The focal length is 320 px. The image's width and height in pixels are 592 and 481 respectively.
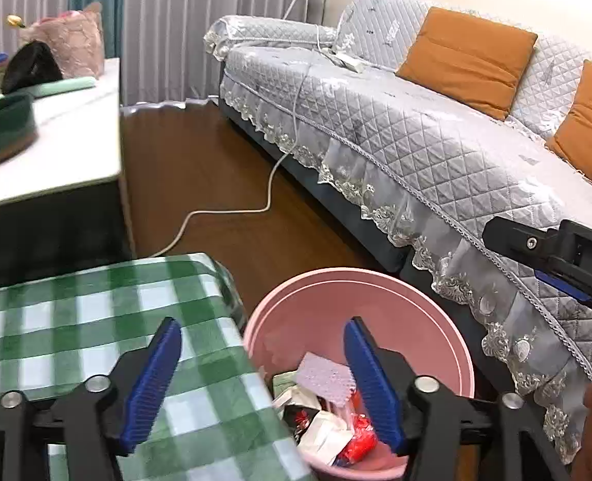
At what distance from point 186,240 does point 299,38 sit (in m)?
1.314

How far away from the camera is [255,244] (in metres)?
0.820

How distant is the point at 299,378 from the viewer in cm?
41.1

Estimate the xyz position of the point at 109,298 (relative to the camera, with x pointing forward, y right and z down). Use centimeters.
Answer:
(24.3, -16.5, 5.3)

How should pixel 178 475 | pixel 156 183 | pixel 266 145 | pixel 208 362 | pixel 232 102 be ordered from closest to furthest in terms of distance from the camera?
pixel 178 475 → pixel 208 362 → pixel 156 183 → pixel 266 145 → pixel 232 102

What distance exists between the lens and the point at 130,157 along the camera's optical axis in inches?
44.74

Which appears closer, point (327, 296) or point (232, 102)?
point (327, 296)

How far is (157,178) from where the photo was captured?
102.2 cm

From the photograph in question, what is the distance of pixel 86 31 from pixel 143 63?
1334 mm

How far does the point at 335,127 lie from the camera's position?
76.7cm

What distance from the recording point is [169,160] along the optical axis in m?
1.152

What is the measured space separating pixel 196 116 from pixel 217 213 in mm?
1014

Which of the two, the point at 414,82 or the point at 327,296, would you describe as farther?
the point at 414,82

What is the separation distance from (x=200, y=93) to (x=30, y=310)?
203.2cm

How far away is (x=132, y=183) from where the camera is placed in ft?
3.207

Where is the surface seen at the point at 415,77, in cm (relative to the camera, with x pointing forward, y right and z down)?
(104.9, 47.9, -62.5)

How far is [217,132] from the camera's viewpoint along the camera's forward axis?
1.454 metres

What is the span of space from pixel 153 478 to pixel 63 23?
83.4cm

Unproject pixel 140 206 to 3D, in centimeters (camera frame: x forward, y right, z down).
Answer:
(87.4, -46.9, -10.5)

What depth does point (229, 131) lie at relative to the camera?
1.475 meters

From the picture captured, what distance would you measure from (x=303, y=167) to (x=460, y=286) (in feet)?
1.950

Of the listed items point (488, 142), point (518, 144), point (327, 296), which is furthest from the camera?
point (518, 144)

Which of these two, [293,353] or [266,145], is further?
[266,145]
